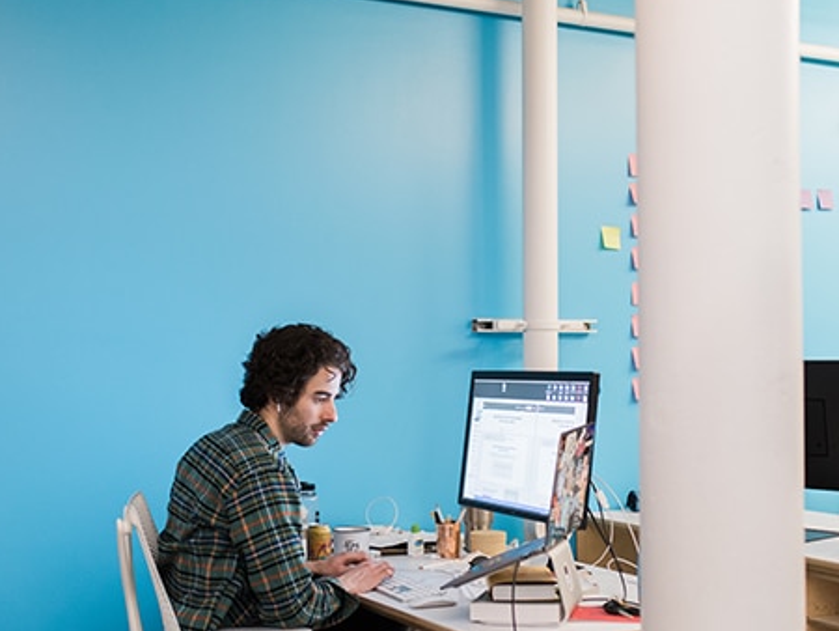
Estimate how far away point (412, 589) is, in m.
2.732
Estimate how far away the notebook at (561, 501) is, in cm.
239.3
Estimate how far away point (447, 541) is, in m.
3.227
